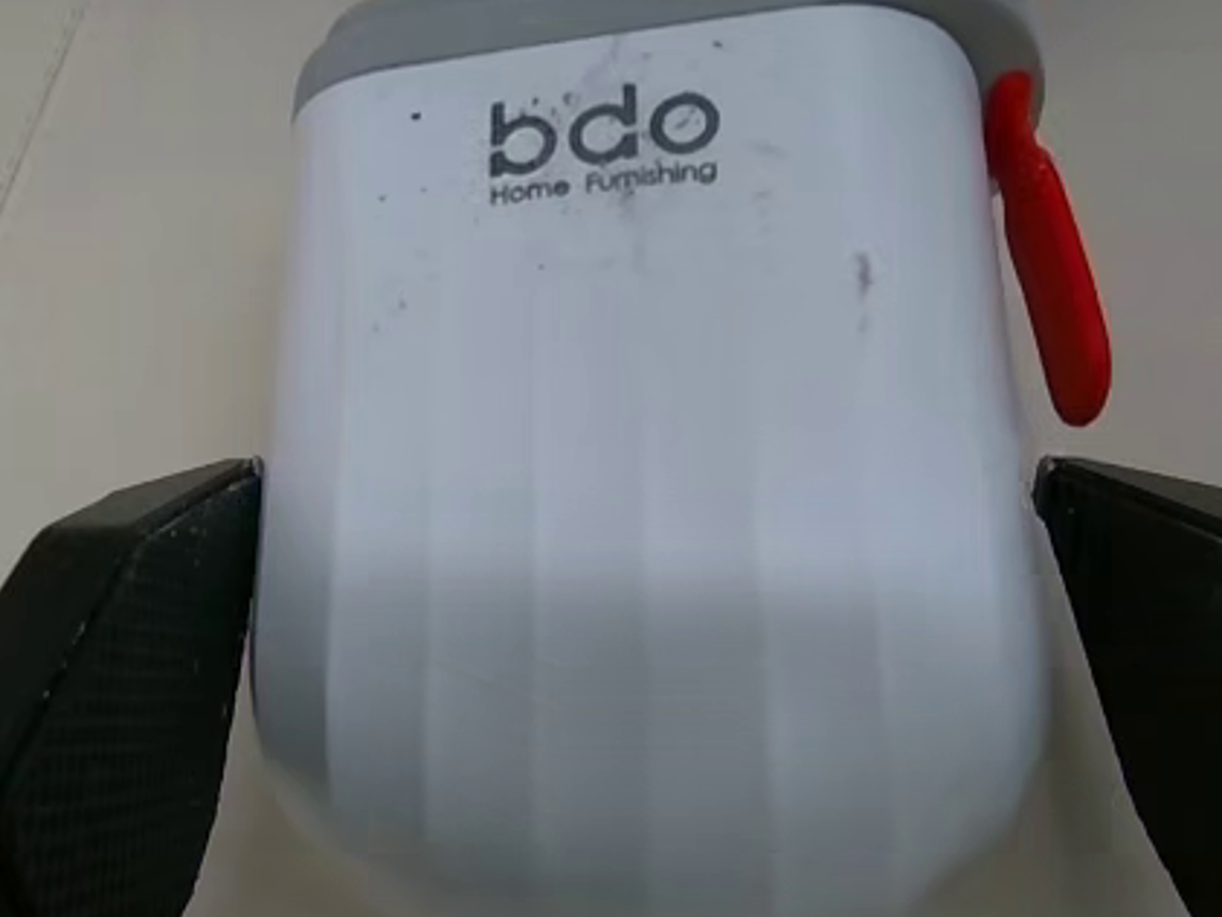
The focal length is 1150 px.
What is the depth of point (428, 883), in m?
0.078
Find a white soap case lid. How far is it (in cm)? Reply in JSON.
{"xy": [648, 549], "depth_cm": 8.1}
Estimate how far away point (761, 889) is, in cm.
7.5
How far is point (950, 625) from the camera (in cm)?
7.4
